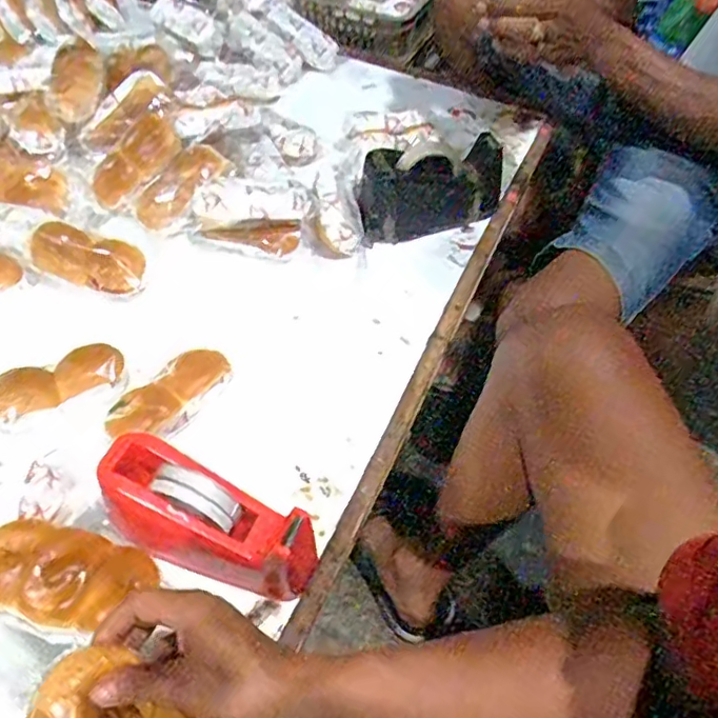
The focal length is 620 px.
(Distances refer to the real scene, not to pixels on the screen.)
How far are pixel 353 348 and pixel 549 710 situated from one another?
1.603 ft

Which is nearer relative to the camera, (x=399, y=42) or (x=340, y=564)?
(x=340, y=564)

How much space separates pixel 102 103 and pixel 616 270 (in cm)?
76.9

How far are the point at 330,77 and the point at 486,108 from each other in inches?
12.46

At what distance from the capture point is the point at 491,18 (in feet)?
2.817

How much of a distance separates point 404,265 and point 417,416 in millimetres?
237

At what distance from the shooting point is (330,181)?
2.965 ft

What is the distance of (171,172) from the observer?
0.864 metres

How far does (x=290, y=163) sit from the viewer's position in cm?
98.0

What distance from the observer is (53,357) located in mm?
756

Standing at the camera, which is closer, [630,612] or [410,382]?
[630,612]

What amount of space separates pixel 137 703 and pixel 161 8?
3.861 feet

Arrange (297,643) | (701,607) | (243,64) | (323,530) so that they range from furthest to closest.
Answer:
(243,64) > (323,530) > (297,643) > (701,607)

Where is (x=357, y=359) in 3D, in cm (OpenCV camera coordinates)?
(-0.2, 0.1, 78.7)

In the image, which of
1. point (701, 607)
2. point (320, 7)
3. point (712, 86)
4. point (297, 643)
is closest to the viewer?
point (701, 607)

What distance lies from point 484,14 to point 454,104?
312 millimetres

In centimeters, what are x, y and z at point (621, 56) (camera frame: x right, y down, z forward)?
(31.3, -36.1, 74.5)

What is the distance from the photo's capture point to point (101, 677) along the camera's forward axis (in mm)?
386

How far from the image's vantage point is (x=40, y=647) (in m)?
0.556

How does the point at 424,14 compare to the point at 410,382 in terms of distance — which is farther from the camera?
the point at 424,14

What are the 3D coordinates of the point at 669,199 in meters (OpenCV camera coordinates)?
(0.390, -0.201, 0.786)

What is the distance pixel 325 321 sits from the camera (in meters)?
0.826

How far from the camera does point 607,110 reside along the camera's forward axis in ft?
2.980
